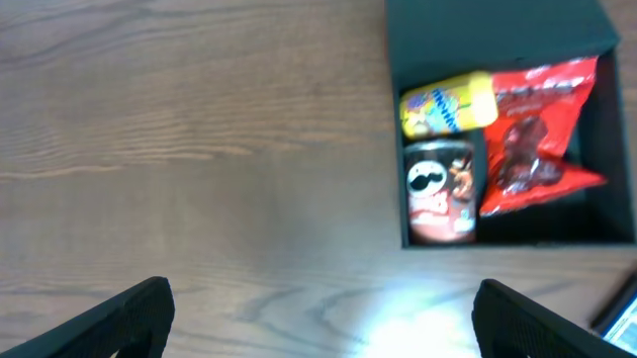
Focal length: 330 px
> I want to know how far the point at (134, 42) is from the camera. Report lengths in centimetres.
approximately 51.6 cm
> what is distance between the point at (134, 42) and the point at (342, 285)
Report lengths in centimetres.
approximately 48.5 cm
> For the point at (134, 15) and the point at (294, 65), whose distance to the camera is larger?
the point at (134, 15)
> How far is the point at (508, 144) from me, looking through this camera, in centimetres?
approximately 34.8 cm
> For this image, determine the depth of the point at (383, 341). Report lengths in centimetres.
approximately 39.4 cm
